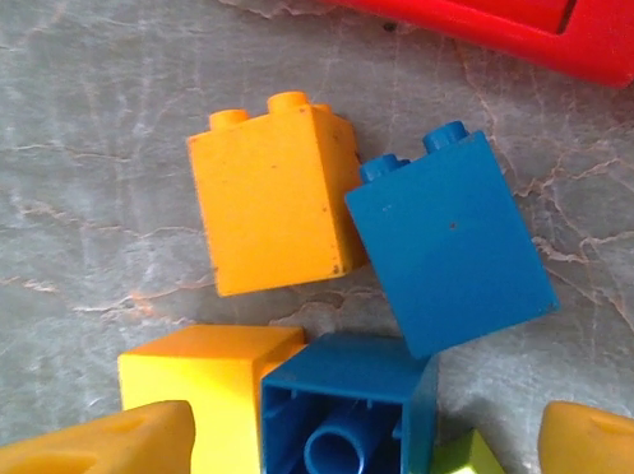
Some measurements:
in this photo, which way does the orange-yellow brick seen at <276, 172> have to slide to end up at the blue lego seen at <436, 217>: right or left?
right
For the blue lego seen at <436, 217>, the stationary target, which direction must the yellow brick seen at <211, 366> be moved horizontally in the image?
right
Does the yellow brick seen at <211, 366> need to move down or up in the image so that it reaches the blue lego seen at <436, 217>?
up
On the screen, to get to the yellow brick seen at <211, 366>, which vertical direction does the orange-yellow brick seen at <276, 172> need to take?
down
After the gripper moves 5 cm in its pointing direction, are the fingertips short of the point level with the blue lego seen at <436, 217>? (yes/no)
no
